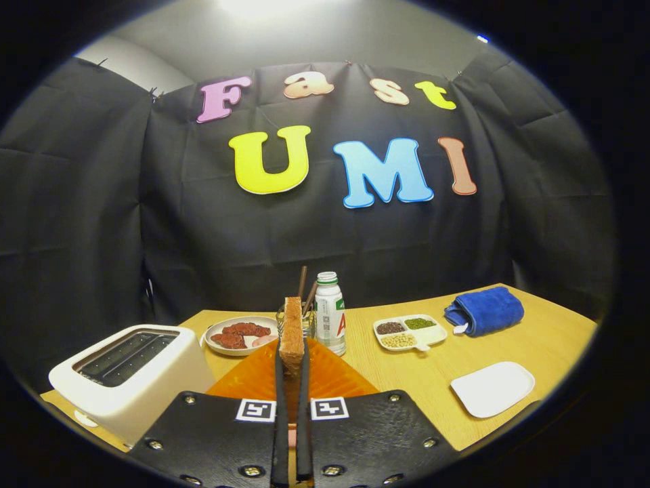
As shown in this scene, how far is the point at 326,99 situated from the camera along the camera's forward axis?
30.71 inches

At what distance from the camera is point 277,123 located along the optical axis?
2.566ft

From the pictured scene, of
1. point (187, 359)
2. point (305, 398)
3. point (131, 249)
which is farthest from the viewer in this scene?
point (131, 249)

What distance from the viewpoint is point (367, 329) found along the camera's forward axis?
0.537 meters

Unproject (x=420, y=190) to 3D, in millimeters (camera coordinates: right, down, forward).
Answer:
(372, -237, 781)

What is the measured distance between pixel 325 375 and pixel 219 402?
0.052 m

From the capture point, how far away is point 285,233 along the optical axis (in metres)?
0.762

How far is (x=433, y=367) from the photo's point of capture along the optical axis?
319mm

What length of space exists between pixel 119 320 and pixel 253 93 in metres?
1.283

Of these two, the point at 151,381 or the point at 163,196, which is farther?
the point at 163,196

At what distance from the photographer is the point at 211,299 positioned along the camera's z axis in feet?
2.458

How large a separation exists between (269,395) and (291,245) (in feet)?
2.307

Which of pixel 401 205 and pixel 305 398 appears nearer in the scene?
pixel 305 398

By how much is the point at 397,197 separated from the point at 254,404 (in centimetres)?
82.5

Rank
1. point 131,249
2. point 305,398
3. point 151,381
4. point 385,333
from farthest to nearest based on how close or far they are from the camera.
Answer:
point 131,249, point 385,333, point 151,381, point 305,398

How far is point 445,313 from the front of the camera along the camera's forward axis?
20.75 inches

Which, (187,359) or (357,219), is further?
(357,219)

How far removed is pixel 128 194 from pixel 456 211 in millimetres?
1379

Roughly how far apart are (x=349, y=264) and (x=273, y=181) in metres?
0.441

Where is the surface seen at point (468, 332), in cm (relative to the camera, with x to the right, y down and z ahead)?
(34.4, 22.4, 39.5)

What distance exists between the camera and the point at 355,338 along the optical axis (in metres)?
0.490

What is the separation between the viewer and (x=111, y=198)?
0.550m

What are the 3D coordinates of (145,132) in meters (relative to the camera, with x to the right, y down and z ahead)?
(-0.869, -0.679, 0.703)
